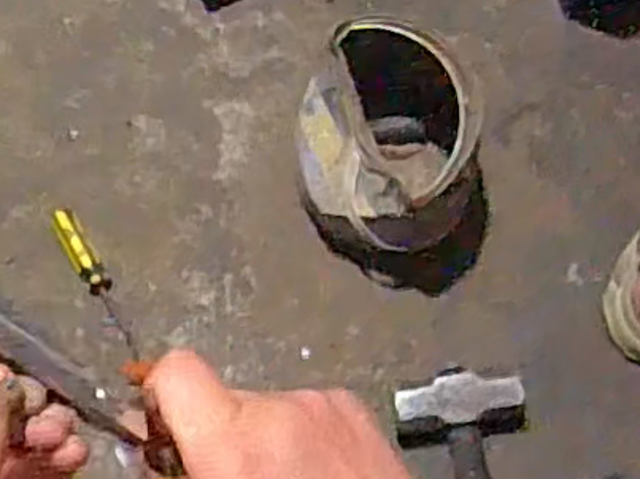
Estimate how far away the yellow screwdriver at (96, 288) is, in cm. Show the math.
Edge pixels: (54, 208), (142, 358)
Real span across the view ≈ 15.0 cm
Span in the image = √((142 - 54)² + (358 - 208)²) = 174 px
Focal length ≈ 930 px
Depth = focal length × real span / span in the image = 930 × 15.0 / 174 = 80.2 cm
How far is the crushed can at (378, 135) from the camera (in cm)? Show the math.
Edge pixels: (388, 17), (388, 252)
Real span across the view ≈ 20.0 cm
Span in the image = 252 - 17 = 235 px
Depth = focal length × real span / span in the image = 930 × 20.0 / 235 = 79.1 cm
